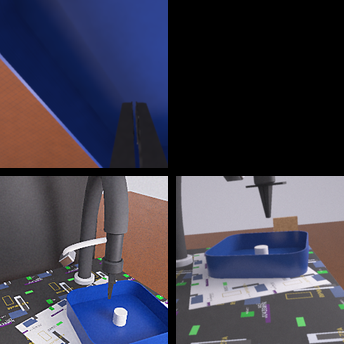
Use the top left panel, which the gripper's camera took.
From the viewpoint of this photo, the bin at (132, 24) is 294 mm away.
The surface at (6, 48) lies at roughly 260 mm from the camera.
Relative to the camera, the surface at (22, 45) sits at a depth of 283 mm.
